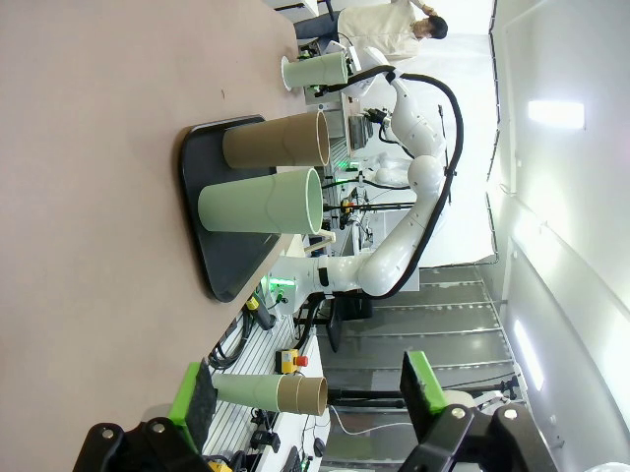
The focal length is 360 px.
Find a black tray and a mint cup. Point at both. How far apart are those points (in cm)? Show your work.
Black tray: at (230, 256), depth ≈ 59.8 cm
Mint cup: at (283, 202), depth ≈ 41.6 cm
Gap in the image plane ≈ 12.5 cm
Depth gap = 59.8 - 41.6 = 18.2 cm
Distance = √(gap in the image plane² + depth gap²) = √(12.5² + 18.2²) = 22.1 cm
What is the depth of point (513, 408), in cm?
9.6
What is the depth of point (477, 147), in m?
3.116
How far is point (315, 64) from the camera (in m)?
0.822
